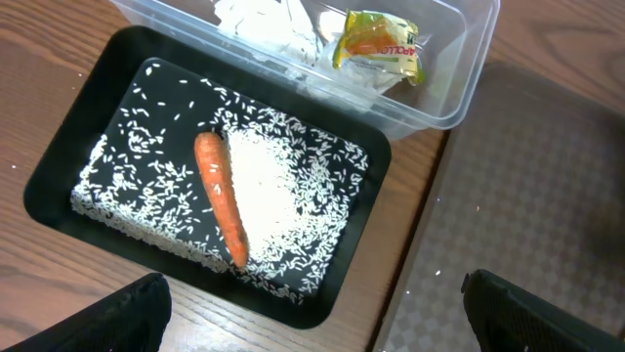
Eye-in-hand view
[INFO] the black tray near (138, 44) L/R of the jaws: left
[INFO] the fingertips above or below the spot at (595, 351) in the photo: above
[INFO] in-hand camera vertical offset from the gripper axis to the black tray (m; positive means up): +0.05
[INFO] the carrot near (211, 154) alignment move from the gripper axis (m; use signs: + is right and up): (-0.09, -0.04)
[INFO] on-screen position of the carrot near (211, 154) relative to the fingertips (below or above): above
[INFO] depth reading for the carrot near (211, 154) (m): 0.28
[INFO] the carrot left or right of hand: left
